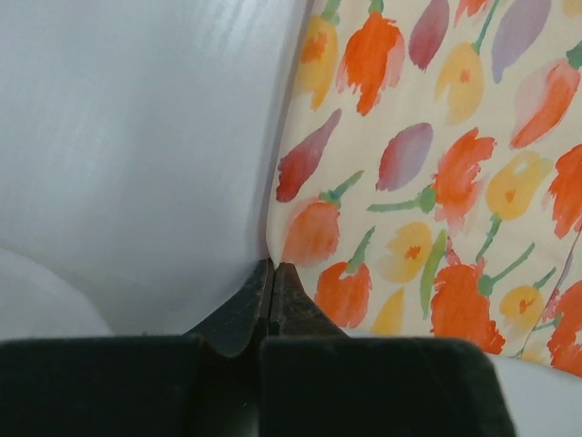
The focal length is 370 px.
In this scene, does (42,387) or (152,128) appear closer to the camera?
(42,387)

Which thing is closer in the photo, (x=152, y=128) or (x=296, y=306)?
(x=296, y=306)

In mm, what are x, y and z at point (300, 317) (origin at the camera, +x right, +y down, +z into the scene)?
(2, 24, 88)

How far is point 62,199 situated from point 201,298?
0.194 ft

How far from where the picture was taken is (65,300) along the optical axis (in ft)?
0.394

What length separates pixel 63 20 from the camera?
0.110 meters

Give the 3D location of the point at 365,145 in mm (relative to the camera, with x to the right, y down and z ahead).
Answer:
(28, -28, 143)

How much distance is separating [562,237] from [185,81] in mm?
181

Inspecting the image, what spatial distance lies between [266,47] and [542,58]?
0.114 meters

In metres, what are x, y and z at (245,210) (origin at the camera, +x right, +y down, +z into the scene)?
(-0.017, -0.003, 0.138)

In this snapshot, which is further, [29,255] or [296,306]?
[29,255]

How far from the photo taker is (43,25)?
0.109 meters

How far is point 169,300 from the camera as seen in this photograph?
0.456ft

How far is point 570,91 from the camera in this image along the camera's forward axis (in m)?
0.157

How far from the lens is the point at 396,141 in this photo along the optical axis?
5.72 inches

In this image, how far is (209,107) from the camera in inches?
4.97

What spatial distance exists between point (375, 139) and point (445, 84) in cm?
3.6

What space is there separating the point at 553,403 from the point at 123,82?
10.70 inches

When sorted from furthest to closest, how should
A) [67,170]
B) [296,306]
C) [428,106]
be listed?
[428,106], [67,170], [296,306]

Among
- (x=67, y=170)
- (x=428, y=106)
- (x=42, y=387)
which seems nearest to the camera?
(x=42, y=387)

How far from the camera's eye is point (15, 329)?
0.114 meters

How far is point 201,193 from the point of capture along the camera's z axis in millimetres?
132

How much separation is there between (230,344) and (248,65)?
94 mm
